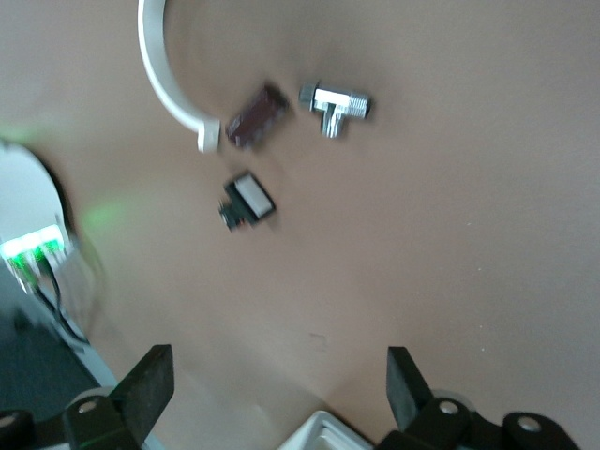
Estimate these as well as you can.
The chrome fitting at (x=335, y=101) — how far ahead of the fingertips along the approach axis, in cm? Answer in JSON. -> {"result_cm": 14.1}
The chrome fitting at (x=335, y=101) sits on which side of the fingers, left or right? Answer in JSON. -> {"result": "right"}
